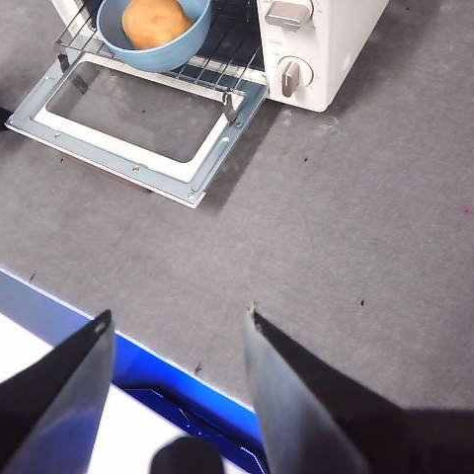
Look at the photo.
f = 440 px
Relative to the hand, does the orange-brown oval potato at (156, 21) fall on the left or right?
Left
Compute the lateral displacement of the oven at (321, 50) from the center of the fingertips. Give it in millimeters.
Right: 127mm
Is the orange-brown oval potato at (156, 21) higher or lower than the gripper's aim point in the wrist camera, and by what distance? Give it in millimeters.
Up: 109mm
Give me the fingertip distance to the blue bowl at (164, 58). Give it in millimeters.
358mm
How far ahead, along the approach direction, is the oven at (321, 50) from the gripper fingers? Give it in millimeters.
314mm
Robot, how far forward along the approach axis is the orange-brown oval potato at (156, 21) from your fingertips? Give it in millimeters.
363mm
For the gripper to line up with the oven at (321, 50), what vertical move in the end effector's frame is needed? Give it in millimeters.
Up: 82mm
